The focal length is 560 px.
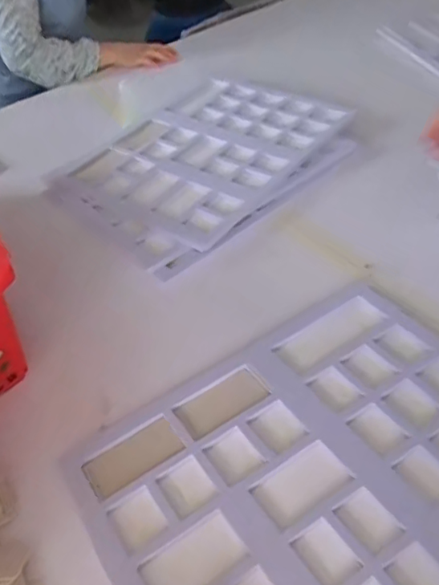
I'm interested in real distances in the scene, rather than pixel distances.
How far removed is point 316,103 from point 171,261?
42.5 cm

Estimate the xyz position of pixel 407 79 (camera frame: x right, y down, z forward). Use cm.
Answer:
(37.1, -41.9, 110.9)

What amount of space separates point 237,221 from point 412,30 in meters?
0.722

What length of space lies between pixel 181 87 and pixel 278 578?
108.2 centimetres

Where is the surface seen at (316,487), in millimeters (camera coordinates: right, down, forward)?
(94, 190, 532)

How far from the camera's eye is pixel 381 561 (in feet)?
1.523

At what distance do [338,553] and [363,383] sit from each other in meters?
0.190

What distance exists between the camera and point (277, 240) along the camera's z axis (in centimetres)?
74.4

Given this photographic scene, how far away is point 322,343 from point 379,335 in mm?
68

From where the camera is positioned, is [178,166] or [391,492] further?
[178,166]

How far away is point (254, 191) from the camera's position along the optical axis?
867mm

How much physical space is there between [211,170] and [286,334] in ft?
1.185

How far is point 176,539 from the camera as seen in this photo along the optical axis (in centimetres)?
50.8

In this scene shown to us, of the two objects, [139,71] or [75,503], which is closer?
[75,503]

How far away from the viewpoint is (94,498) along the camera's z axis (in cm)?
54.6

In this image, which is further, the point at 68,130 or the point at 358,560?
the point at 68,130

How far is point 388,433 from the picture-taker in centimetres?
55.3

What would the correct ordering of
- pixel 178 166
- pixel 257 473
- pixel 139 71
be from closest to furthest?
pixel 257 473, pixel 178 166, pixel 139 71

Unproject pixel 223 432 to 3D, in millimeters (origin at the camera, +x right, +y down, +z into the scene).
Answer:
(4, 148, 582)

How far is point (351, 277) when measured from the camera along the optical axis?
0.723 meters

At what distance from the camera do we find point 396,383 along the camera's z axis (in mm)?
592

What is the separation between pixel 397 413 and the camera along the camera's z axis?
0.574 metres

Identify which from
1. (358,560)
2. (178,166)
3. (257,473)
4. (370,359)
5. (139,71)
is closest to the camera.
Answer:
(358,560)
